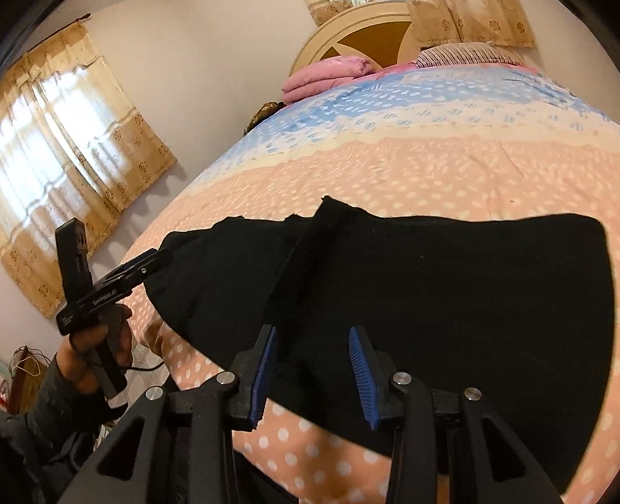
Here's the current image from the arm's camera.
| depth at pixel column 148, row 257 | 20.1 cm |
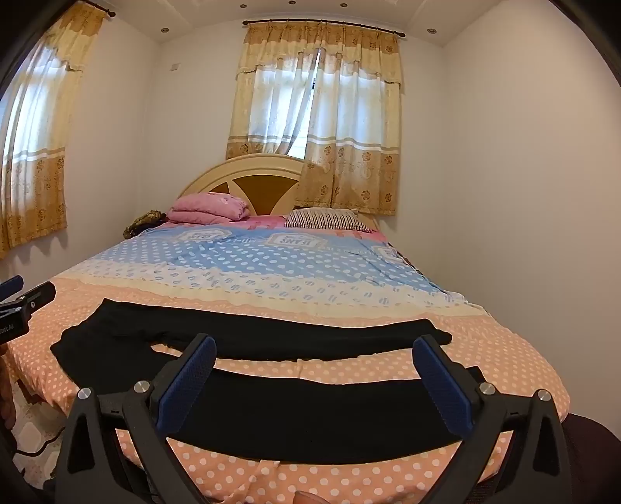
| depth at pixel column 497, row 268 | 121.8 cm |
